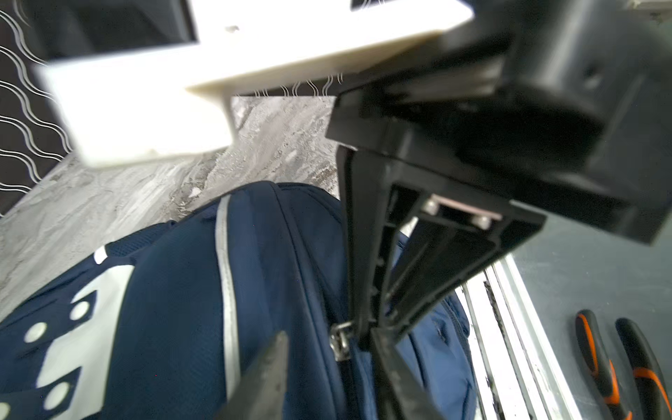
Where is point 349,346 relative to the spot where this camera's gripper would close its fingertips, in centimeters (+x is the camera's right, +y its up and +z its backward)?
(0.8, -1.5, -1.9)

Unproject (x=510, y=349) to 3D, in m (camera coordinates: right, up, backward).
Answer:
(0.196, -0.152, -0.259)

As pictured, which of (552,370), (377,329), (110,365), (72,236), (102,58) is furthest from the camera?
(72,236)

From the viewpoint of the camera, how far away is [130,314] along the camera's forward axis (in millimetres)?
154

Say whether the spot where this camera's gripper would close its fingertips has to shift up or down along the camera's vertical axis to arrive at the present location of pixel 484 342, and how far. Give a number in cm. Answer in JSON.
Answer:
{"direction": "down", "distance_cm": 9.5}

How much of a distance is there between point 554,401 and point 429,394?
0.21m

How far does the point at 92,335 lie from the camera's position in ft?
0.51

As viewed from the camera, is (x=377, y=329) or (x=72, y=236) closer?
(x=377, y=329)

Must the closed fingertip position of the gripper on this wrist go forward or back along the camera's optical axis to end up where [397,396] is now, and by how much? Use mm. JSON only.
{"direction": "back", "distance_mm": 36}

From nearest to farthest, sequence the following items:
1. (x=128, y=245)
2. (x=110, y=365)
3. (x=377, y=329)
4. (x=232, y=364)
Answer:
(x=377, y=329) → (x=232, y=364) → (x=110, y=365) → (x=128, y=245)

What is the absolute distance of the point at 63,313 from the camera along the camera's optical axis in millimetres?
173

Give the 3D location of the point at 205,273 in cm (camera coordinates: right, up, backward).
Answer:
(-8.1, -4.2, -14.9)

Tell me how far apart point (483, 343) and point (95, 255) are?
0.39m

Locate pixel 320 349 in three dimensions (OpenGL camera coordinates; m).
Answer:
(-0.006, -0.067, -0.115)

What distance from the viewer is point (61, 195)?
1.313ft

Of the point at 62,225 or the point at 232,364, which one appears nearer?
the point at 232,364

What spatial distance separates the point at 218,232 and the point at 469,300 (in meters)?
0.29

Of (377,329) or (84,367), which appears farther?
(84,367)

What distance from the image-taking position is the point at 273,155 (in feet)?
1.44

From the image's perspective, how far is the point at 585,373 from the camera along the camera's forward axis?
243 mm

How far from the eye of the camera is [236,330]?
12.4cm

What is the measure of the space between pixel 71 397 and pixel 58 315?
0.07 metres

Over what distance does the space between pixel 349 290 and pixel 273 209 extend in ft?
0.32

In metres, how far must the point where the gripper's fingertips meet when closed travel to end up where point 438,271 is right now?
0.05

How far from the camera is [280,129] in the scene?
480 mm

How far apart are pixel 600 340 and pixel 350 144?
0.35 m

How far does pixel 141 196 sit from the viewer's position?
1.288 ft
